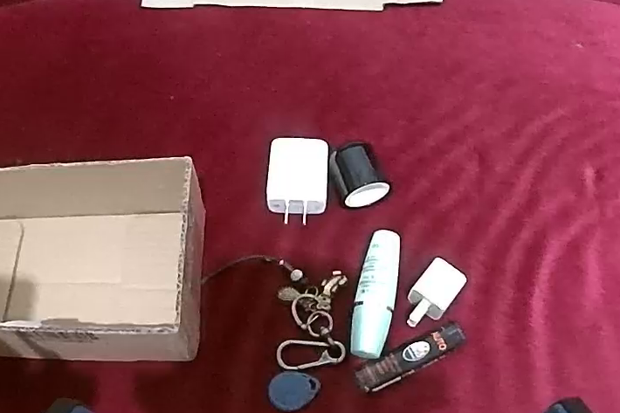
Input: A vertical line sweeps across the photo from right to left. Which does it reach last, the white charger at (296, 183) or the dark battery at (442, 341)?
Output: the white charger
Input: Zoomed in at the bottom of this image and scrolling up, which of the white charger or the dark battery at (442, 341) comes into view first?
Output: the dark battery
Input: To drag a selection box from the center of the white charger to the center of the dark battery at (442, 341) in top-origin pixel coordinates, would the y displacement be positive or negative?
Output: positive
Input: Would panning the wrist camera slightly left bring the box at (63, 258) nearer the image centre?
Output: yes
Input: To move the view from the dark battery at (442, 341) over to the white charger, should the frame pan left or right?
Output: left
